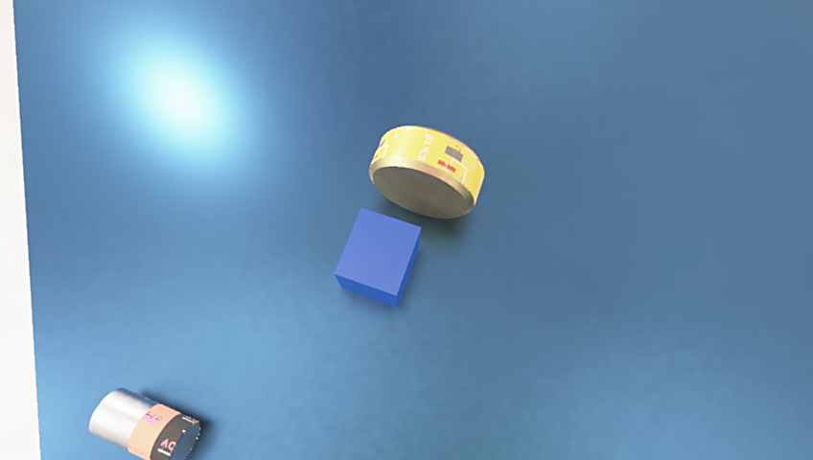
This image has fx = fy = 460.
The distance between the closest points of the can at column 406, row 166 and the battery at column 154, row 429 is 21.3 centimetres.
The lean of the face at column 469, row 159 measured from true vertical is 47 degrees.
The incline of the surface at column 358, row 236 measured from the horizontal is 0 degrees.
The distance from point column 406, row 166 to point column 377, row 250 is 6.5 centimetres.
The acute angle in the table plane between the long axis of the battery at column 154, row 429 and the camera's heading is 70 degrees.
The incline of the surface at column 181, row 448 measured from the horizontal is 90 degrees.
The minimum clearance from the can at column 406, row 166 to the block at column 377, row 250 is 2.6 centimetres.
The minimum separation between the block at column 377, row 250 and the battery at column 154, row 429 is 13.6 centimetres.
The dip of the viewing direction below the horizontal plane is 70 degrees.
